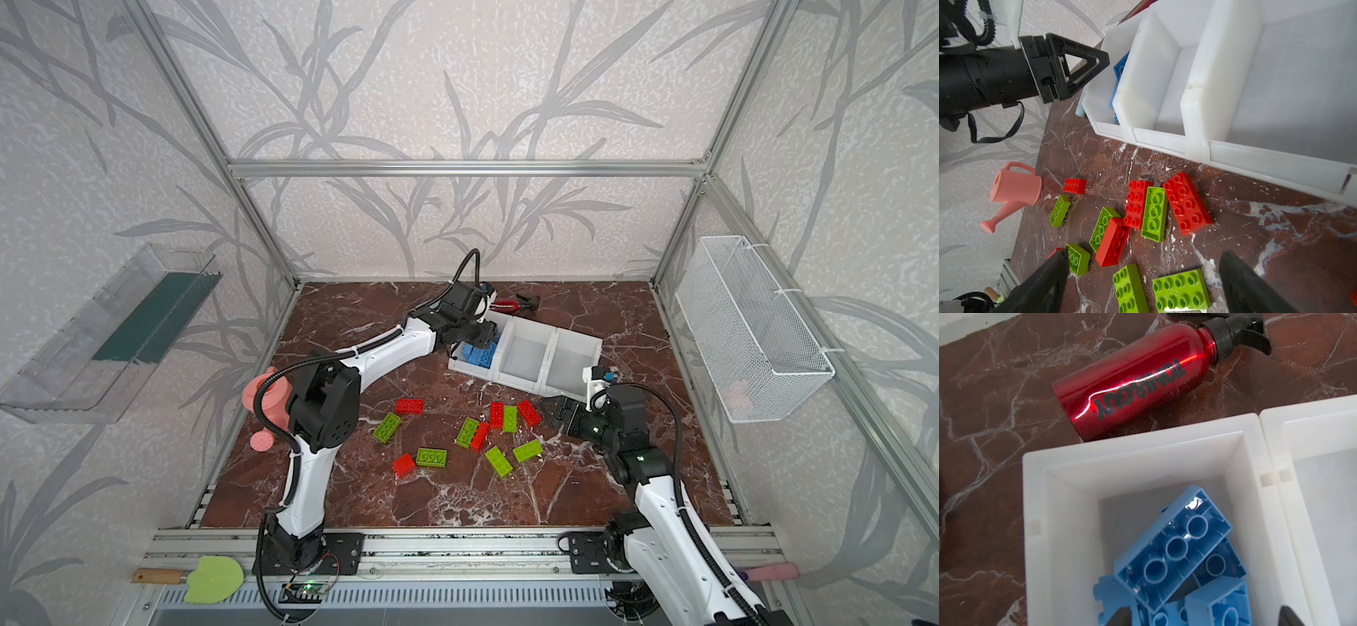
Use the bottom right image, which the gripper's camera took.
Query: Calculate the distance from the spot at (1168,509) to the white containers at (1271,452). (Unit: inches)
Result: 2.6 inches or so.
Query: Next: depth of the spot at (982,595) minus depth of the spot at (1168,509). (Unit: inches)
Result: 2.2 inches farther.
Query: What depth would a depth sensor at the camera report for the white containers at (1271,452) (inches)?
Result: Roughly 4.8 inches.
Query: How far are the spot at (1200,566) and the spot at (1209,520) from each other (inches)?
Result: About 1.4 inches apart.
Query: What's the distance from my viewpoint to the spot at (954,471) (inches)?
Result: The spot at (954,471) sits about 9.3 inches away.
